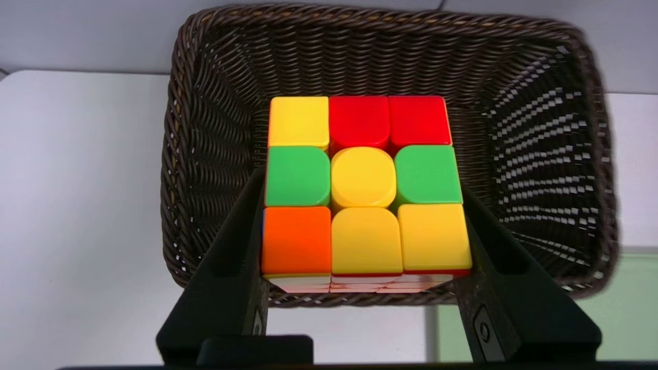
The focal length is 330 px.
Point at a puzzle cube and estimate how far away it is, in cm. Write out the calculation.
Location: (362, 165)
Edge pixels: (331, 179), (395, 175)
Size in pixels = √((395 - 331)² + (179 - 175)²) = 64 px
True size ≈ 1.9 cm
Distance from the camera = focal length · true size / size in pixels = 330 · 1.9 / 64 = 9.8 cm
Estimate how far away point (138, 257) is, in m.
0.307
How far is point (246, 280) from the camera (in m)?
0.082
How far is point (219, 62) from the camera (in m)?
0.250
